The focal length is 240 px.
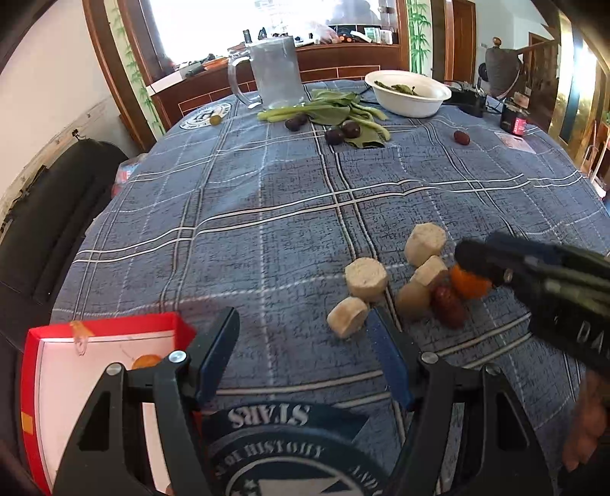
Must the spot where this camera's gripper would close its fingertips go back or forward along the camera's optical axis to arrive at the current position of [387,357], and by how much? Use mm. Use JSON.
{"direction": "back", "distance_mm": 47}

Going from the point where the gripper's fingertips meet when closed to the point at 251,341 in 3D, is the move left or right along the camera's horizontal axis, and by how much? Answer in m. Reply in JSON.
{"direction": "left", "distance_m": 0.032}

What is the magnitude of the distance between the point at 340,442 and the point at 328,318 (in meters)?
0.08

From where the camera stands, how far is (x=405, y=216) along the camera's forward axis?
0.18 metres

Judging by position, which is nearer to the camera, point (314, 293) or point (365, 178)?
point (314, 293)

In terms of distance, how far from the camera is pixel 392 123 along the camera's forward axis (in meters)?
0.29

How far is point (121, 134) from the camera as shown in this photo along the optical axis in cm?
102.4

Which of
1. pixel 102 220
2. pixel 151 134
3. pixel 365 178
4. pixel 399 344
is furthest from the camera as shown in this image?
pixel 151 134

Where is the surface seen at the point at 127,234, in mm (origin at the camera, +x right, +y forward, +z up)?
(-216, 231, 21)

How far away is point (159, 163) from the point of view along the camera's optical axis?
0.33 metres

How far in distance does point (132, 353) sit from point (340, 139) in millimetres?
312

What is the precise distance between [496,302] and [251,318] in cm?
17.9

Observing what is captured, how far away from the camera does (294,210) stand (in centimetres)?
20.6

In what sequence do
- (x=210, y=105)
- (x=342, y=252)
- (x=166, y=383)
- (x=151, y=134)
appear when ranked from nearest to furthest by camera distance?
(x=166, y=383) < (x=342, y=252) < (x=210, y=105) < (x=151, y=134)

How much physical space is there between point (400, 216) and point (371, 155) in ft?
0.32

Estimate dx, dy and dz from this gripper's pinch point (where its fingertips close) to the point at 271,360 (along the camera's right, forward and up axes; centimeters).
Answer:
(-1.8, 0.1, -3.2)

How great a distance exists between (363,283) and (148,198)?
11.74 inches

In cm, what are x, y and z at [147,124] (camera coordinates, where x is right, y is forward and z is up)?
(-94.7, 104.4, 77.7)

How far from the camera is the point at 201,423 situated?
0.357ft

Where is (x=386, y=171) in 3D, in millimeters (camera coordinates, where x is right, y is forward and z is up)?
(87, 221, 82)

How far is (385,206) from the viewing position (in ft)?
0.63

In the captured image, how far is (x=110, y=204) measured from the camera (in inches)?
10.92

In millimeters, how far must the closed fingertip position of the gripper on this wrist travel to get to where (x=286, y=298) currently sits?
27

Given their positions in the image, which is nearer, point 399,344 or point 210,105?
point 399,344

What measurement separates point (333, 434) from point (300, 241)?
0.14 metres

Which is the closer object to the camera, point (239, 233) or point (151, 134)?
point (239, 233)

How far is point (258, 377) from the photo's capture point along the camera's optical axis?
4.96 inches
